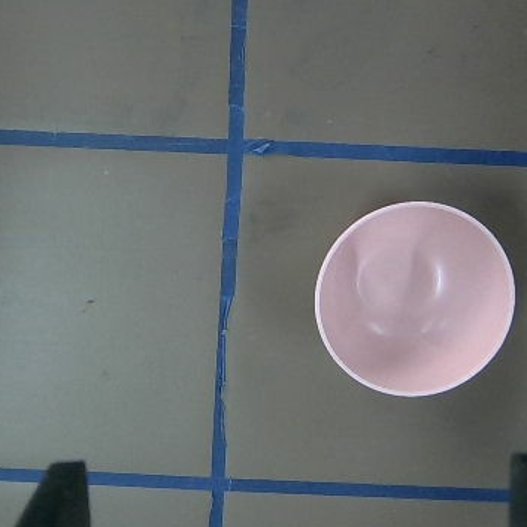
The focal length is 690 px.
<question>What's the left-right separation from the fingertips to the bowl located at (414,303)? I need it in cm.</question>
<answer>right 9.8</answer>
<question>How far past the fingertips, in the pointing direction, is the bowl located at (414,303)? I need it in cm. Number only.</question>
<answer>29.8</answer>
